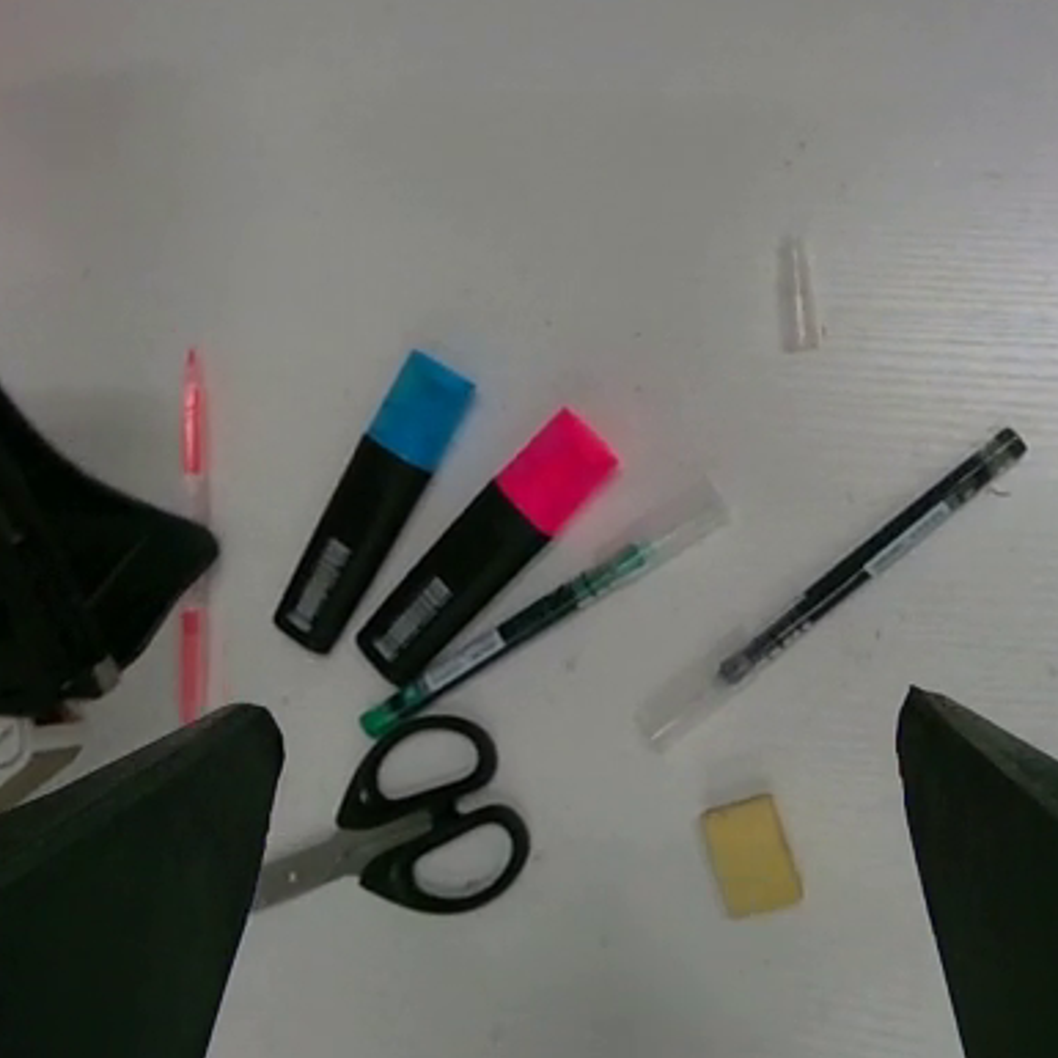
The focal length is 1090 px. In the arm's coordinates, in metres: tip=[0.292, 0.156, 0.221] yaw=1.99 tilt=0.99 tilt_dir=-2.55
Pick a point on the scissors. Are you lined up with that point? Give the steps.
Scissors: pixel (388, 834)
Spot straight below the gripper: (772, 702)
Error right in the image ≈ -0.128 m
Error up in the image ≈ -0.042 m
Image right, in the arm's axes = (cos(yaw), sin(yaw)) = (cos(1.99), sin(1.99)) = (-0.407, 0.913)
Image up, in the arm's axes = (-sin(yaw), cos(yaw)) = (-0.913, -0.407)
Move = error right * image right + error up * image up = -0.128 * (-0.407, 0.913) + (-0.042) * (-0.913, -0.407) = (0.090, -0.100) m
Target = tip + move = (0.292, 0.156) + (0.090, -0.100) = (0.382, 0.056) m
Distance to move = sqrt(0.090^2 + (-0.100)^2) = 0.135 m
Lined up (within 0.02 m)? 0.135 >= 0.02, so no
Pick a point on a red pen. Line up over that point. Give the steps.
Red pen: pixel (193, 614)
Spot straight below the gripper: (772, 702)
Error right in the image ≈ -0.204 m
Error up in the image ≈ 0.033 m
Image right, in the arm's axes = (cos(yaw), sin(yaw)) = (cos(1.99), sin(1.99)) = (-0.407, 0.913)
Image up, in the arm's axes = (-sin(yaw), cos(yaw)) = (-0.913, -0.407)
Move = error right * image right + error up * image up = -0.204 * (-0.407, 0.913) + 0.033 * (-0.913, -0.407) = (0.053, -0.200) m
Target = tip + move = (0.292, 0.156) + (0.053, -0.200) = (0.345, -0.044) m
Distance to move = sqrt(0.053^2 + (-0.200)^2) = 0.207 m
Lined up before moving (within 0.02 m)? 0.207 >= 0.02, so no
